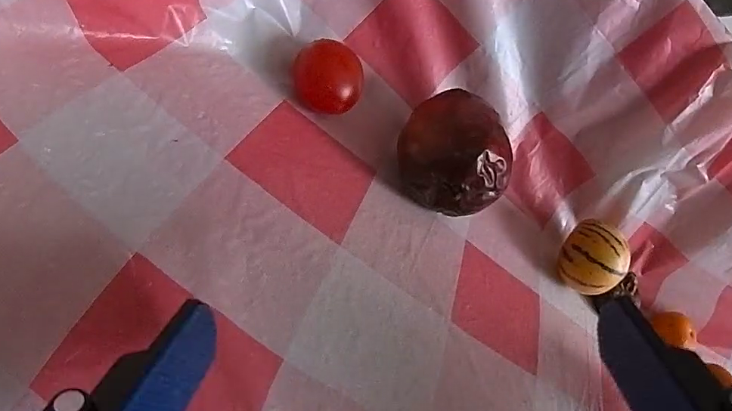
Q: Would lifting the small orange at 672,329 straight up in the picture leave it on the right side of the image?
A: yes
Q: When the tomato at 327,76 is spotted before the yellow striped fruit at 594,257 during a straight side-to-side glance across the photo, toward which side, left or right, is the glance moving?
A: right
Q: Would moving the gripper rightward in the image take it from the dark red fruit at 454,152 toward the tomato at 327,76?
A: no
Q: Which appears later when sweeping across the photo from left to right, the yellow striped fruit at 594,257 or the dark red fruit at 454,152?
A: the yellow striped fruit
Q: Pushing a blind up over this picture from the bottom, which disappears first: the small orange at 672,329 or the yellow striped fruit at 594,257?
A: the small orange
